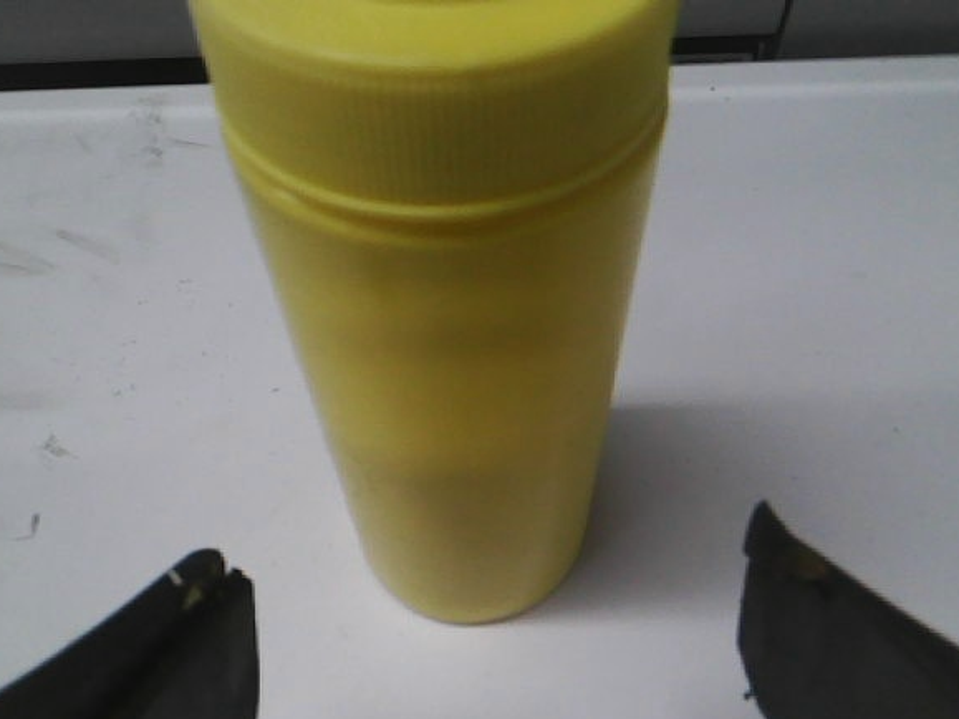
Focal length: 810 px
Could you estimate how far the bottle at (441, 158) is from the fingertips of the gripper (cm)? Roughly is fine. 6 cm.
